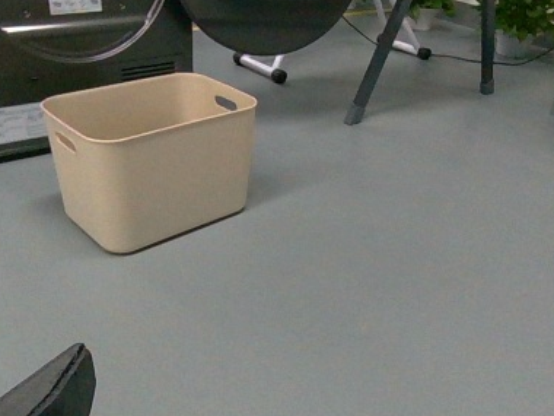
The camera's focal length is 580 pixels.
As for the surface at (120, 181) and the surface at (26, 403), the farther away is the surface at (120, 181).
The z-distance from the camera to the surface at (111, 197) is 103.4 centimetres.
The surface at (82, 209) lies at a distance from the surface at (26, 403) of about 108.0 centimetres.
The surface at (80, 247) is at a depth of 110.9 centimetres.
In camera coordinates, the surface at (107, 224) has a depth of 106.4 centimetres.
